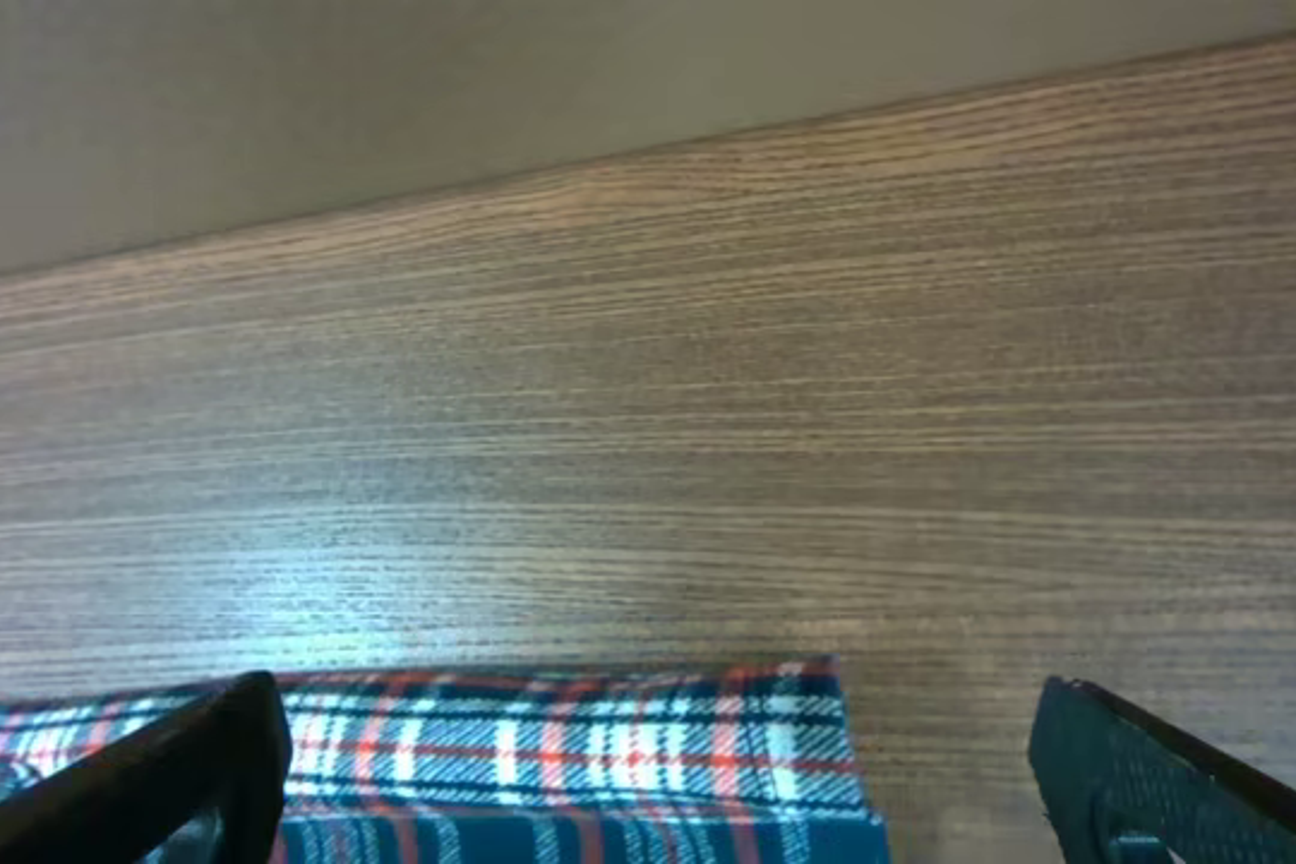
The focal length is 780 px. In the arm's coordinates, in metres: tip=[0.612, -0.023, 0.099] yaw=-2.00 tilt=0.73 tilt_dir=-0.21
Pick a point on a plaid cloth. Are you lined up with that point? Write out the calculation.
Plaid cloth: at (555, 769)
Where the gripper would land if lowered vertically: (745, 690)
Offset right in the image ≈ -0.043 m
Offset up in the image ≈ -0.017 m
Image right, in the arm's axes = (cos(yaw), sin(yaw)) = (cos(-2.00), sin(-2.00)) = (-0.416, -0.909)
Image up, in the arm's axes = (-sin(yaw), cos(yaw)) = (0.909, -0.416)
Move = offset right * image right + offset up * image up = -0.043 * (-0.416, -0.909) + (-0.017) * (0.909, -0.416) = (0.002, 0.046) m
Target = tip + move = (0.612, -0.023) + (0.002, 0.046) = (0.614, 0.023) m
Distance to move = sqrt(0.002^2 + 0.046^2) = 0.046 m
Lined up (within 0.02 m)? 0.046 >= 0.02, so no
